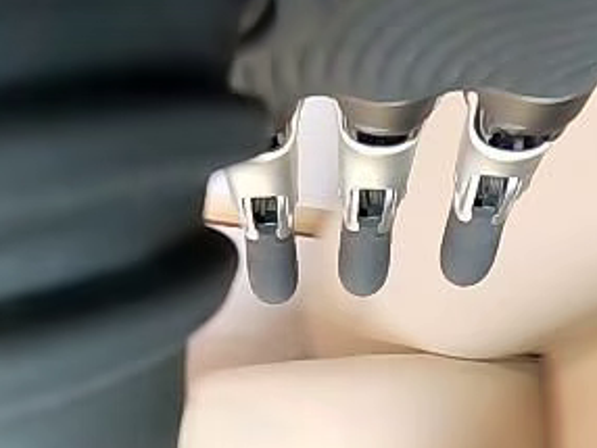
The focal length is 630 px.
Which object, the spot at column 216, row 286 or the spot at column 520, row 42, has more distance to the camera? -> It would be the spot at column 520, row 42.
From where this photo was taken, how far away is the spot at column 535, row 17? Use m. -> Depth: 0.086 m.
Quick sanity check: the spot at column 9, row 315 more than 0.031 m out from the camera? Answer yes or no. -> Yes.
